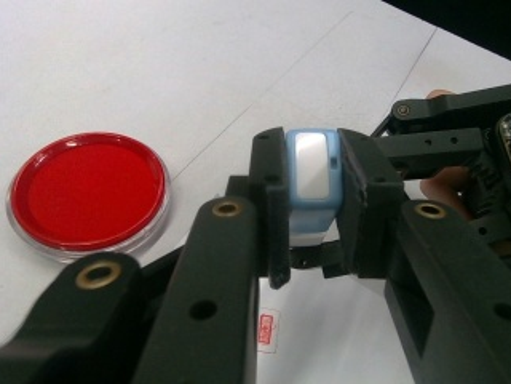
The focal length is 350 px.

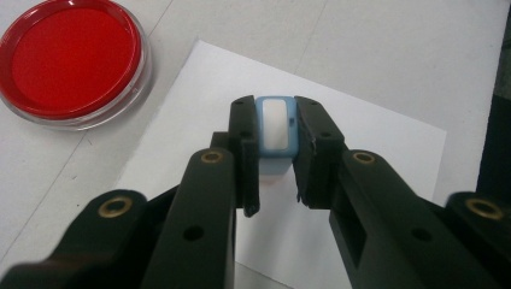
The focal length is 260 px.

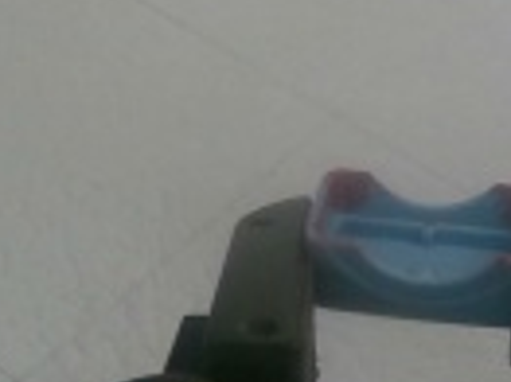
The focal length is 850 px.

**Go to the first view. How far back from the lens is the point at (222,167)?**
Approximately 9.2 inches.

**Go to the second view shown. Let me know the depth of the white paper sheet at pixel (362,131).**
It's roughly 5.6 inches from the lens.

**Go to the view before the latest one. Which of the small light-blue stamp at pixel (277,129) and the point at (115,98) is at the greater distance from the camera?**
The point at (115,98) is further away.

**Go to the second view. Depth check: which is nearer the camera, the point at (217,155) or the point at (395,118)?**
The point at (217,155) is closer.

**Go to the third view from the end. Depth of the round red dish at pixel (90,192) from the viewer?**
7.7 inches.

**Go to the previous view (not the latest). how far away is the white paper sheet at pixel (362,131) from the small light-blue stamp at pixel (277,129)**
roughly 2.5 inches

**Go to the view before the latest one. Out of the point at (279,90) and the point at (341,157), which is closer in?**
The point at (341,157) is the nearer one.

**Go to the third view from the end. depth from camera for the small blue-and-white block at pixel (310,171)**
Its depth is about 4.0 inches.

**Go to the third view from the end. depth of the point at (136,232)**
Approximately 7.3 inches.

